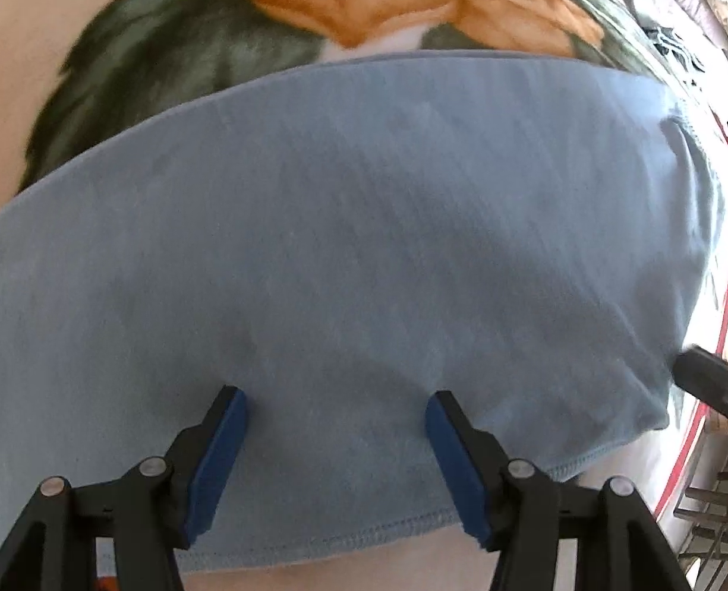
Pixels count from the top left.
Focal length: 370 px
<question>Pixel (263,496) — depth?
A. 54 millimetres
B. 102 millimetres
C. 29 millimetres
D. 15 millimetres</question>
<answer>B.</answer>
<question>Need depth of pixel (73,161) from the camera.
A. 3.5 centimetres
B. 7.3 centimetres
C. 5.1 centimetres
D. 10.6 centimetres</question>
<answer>D.</answer>
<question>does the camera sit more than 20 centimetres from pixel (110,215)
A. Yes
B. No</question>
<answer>B.</answer>
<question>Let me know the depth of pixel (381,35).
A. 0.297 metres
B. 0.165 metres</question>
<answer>B.</answer>
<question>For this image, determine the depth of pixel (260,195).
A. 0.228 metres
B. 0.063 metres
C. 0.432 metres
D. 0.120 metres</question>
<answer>D.</answer>
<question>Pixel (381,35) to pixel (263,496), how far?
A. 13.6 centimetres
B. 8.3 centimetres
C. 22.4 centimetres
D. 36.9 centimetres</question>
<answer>C.</answer>
